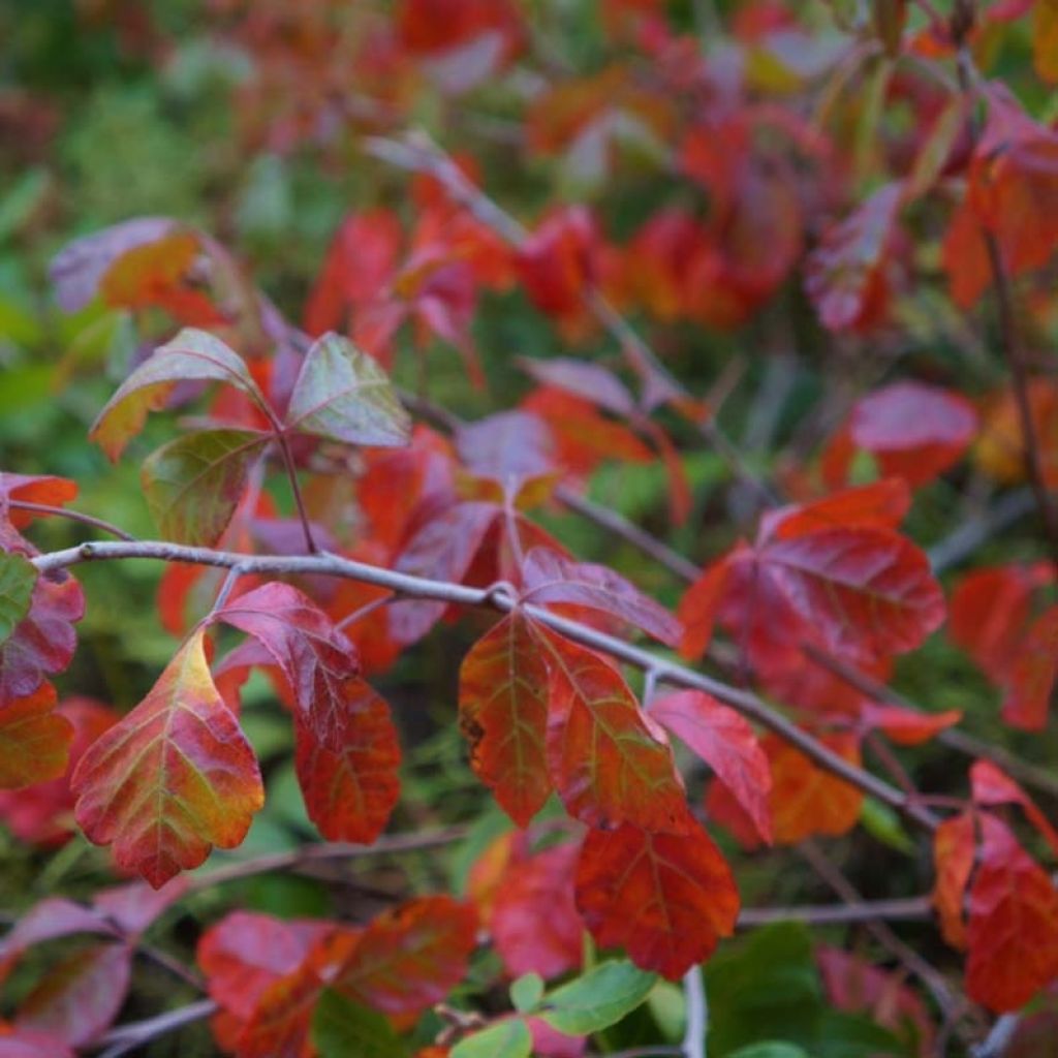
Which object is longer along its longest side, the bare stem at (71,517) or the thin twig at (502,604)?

the thin twig

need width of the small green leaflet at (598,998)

0.9 centimeters

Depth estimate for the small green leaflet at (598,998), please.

30.9 centimeters

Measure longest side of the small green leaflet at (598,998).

2.0 centimeters

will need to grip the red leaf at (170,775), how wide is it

2.5 centimeters

